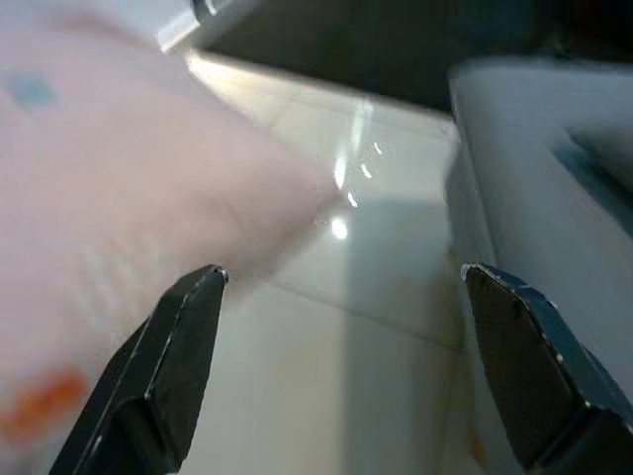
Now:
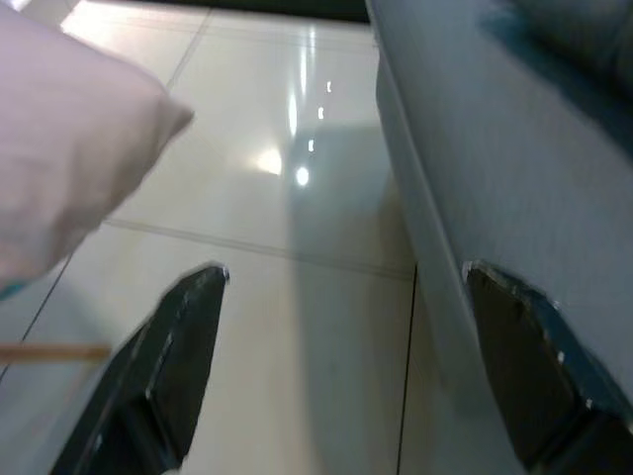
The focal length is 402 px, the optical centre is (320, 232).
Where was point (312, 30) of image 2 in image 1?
[386, 110]
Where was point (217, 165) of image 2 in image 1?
hidden
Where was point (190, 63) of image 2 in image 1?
[276, 123]
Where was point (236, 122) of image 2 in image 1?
hidden
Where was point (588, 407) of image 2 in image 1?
on the gripper
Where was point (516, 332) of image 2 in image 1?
on the gripper
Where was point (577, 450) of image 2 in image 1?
on the gripper
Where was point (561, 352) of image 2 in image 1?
on the gripper
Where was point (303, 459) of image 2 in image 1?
out of view
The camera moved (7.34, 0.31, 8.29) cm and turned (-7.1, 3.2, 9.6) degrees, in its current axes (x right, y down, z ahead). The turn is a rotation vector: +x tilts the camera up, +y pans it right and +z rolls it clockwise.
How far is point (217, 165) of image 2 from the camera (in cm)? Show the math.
In image 1: hidden, so can't triangulate
Estimated depth ~ 80.9 cm
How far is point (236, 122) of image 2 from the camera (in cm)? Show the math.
In image 1: hidden, so can't triangulate
Estimated depth ~ 85.4 cm
